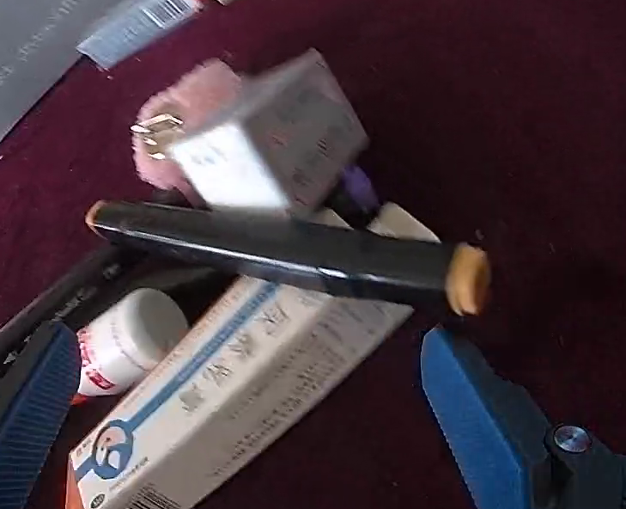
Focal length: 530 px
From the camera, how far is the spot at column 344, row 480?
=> 13.0 centimetres from the camera.
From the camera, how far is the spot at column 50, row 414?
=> 9.0 centimetres from the camera.
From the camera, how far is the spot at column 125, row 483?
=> 14.1 centimetres from the camera.
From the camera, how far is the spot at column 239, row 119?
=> 13.8 centimetres from the camera.
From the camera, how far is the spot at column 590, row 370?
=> 11.0 centimetres from the camera.
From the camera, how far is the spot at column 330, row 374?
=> 14.3 centimetres from the camera.
